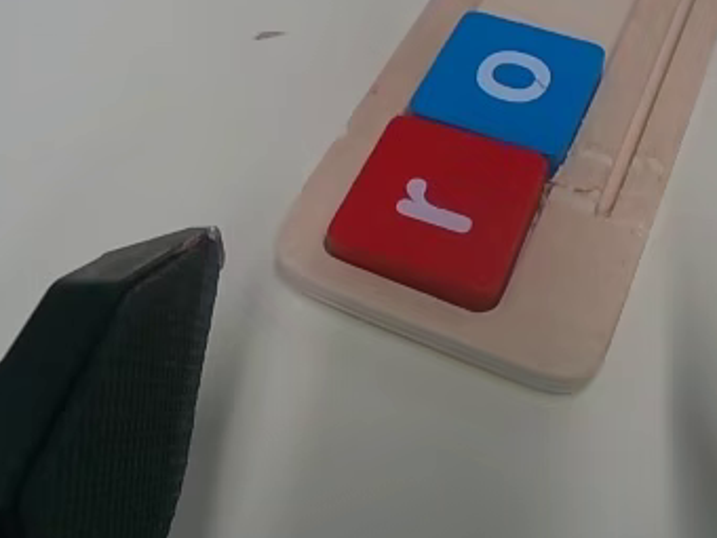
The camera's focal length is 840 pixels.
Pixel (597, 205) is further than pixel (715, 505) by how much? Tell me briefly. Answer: Depth difference is 23 millimeters.
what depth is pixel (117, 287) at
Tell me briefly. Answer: It's roughly 80 millimeters from the lens.
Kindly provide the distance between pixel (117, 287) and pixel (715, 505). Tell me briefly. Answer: I get 92 millimeters.
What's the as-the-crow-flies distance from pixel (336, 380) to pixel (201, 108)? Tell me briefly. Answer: It comes to 68 millimeters.
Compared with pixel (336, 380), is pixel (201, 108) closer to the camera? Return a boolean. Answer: false
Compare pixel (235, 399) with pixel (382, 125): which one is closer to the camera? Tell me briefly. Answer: That would be pixel (235, 399).
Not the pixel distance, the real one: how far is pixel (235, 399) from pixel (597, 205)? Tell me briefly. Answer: Roughly 70 millimeters in a straight line.
